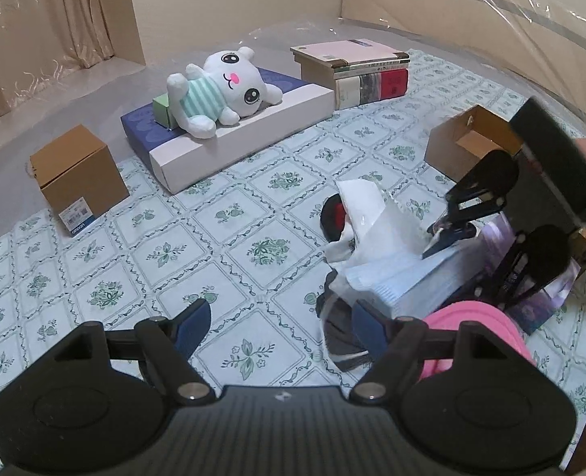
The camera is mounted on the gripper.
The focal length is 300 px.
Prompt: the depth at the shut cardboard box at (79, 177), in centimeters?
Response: 35.1 cm

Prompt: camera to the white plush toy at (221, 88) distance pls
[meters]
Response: 0.411 m

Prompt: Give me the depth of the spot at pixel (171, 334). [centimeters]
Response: 9.5 cm

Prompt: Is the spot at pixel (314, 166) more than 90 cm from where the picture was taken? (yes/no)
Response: No

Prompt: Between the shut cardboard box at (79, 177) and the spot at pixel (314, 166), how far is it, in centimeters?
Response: 36.1 cm

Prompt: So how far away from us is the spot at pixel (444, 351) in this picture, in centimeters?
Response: 8.8 cm

